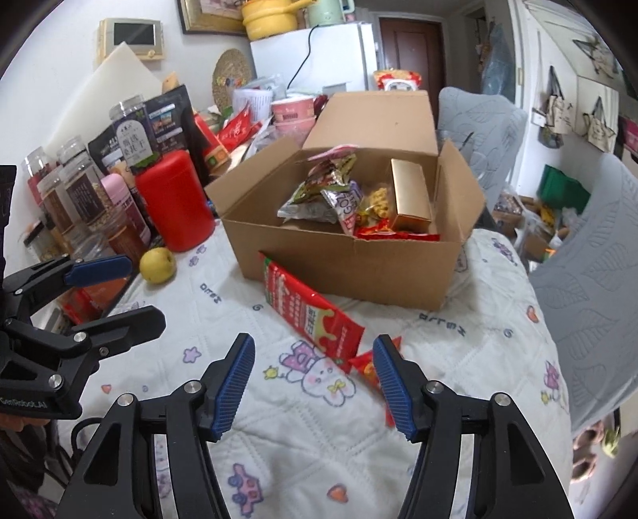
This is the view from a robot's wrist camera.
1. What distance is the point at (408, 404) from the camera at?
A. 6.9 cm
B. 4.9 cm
A.
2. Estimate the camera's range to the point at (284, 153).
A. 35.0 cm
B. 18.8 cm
A.
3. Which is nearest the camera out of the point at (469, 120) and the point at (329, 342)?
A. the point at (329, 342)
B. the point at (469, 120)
A.
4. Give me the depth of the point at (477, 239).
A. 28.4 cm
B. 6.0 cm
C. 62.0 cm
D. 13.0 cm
A.
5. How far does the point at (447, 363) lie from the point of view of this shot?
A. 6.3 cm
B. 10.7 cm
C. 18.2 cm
C.
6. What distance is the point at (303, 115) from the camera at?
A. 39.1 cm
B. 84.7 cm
A.
